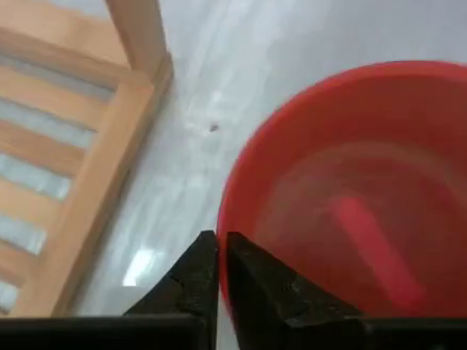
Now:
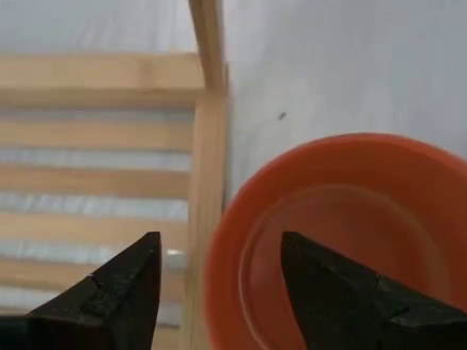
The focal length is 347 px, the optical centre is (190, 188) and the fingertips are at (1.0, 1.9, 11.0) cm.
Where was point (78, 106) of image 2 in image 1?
[8, 50]
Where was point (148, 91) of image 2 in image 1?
[74, 53]
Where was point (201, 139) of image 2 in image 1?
[110, 122]
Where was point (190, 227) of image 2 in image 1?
[62, 208]
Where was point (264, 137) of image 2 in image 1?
[187, 143]
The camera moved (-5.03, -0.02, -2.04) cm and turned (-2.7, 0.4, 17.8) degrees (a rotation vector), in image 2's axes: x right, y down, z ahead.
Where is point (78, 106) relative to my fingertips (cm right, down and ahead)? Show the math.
Match in image 1: (8, 50)
Lens distortion: small
Without the rotation = (8, 50) rotated by (2.7, -0.4, -17.8) degrees = (-35, 95)
Shift in x = -35 - 78 = -113 px
Pixels from centre = -35 - 190 = -225 px
Depth = (focal length · move right - pixels from centre · move ahead) / shift = (347 · (-5.03) - (-225) · (-2.04)) / (-113) = (-1745.41 - 459) / (-113) = -2204.41 / (-113) = 19.5 cm
Right of the camera = (x - centre x) · depth / focal length = (78 - 190) · 19.5 / 347 = -6.3 cm
Down from the camera = (y - centre y) · depth / focal length = (106 - 188) · 19.5 / 347 = -4.6 cm
Offset = (right, down, depth) - fingertips = (-6.3, -4.6, 19.5) - (1.0, 1.9, 11.0) = (-7.3, -6.5, 8.5) cm
If I closed now, would that point be between the fingertips? no
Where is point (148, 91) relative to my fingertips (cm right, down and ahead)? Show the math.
Match in image 1: (74, 53)
Lens distortion: small
Without the rotation = (74, 53) rotated by (2.7, -0.4, -17.8) degrees = (30, 77)
Shift in x = 30 - 148 = -118 px
Pixels from centre = 30 - 190 = -160 px
Depth = (focal length · move right - pixels from centre · move ahead) / shift = (347 · (-5.03) - (-160) · (-2.04)) / (-118) = (-1745.41 - 326.4) / (-118) = -2071.81 / (-118) = 17.6 cm
Right of the camera = (x - centre x) · depth / focal length = (148 - 190) · 17.6 / 347 = -2.1 cm
Down from the camera = (y - centre y) · depth / focal length = (91 - 188) · 17.6 / 347 = -4.9 cm
Offset = (right, down, depth) - fingertips = (-2.1, -4.9, 17.6) - (1.0, 1.9, 11.0) = (-3.1, -6.8, 6.6) cm
If I closed now, would that point be between the fingertips? no
